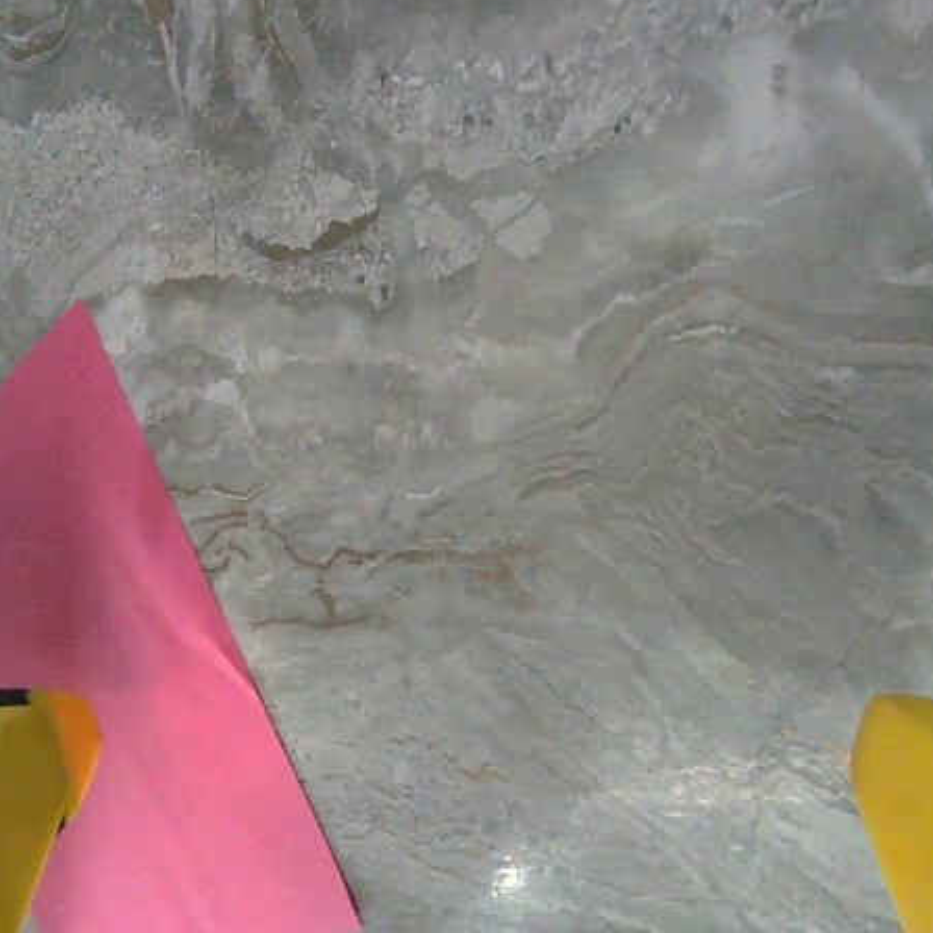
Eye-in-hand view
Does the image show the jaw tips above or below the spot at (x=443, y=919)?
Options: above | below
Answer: above
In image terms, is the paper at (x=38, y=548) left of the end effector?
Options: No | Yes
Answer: Yes
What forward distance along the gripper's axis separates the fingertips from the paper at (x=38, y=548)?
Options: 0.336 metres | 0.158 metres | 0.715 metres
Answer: 0.158 metres
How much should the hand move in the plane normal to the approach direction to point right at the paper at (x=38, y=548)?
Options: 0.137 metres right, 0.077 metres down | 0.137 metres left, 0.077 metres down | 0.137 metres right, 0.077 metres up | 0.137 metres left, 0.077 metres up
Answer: 0.137 metres left, 0.077 metres down
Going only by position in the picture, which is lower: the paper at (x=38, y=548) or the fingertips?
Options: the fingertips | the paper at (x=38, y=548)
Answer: the fingertips
